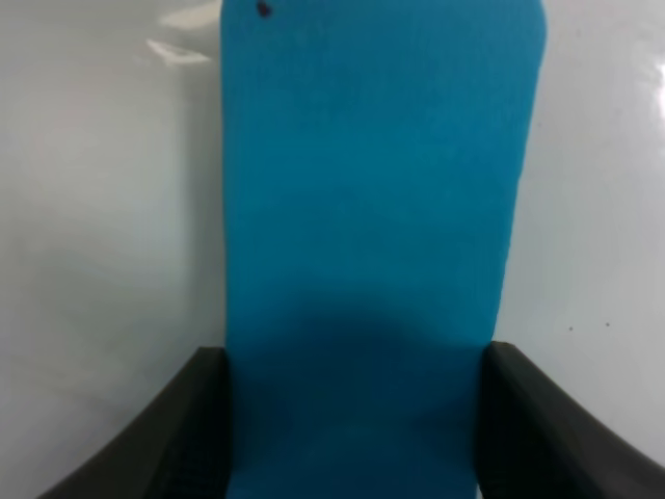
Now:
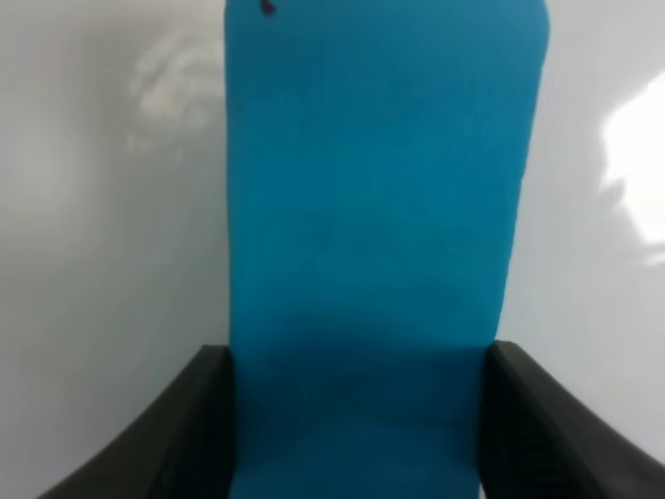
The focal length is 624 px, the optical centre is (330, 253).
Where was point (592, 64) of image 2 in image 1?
out of view
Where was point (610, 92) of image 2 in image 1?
out of view
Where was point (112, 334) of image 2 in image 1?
[138, 362]
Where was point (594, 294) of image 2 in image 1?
out of view
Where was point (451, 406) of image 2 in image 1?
moved
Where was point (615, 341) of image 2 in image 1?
out of view
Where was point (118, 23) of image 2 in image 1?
out of view
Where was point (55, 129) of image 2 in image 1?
[40, 44]
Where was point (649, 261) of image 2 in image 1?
out of view
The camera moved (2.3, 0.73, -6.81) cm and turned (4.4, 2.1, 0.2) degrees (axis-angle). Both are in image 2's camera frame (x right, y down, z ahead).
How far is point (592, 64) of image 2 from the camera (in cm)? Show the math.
Same point in image 1: out of view, so can't triangulate
Depth ≈ 17.5 cm
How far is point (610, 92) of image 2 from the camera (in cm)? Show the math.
Same point in image 1: out of view, so can't triangulate
Depth ≈ 17.7 cm
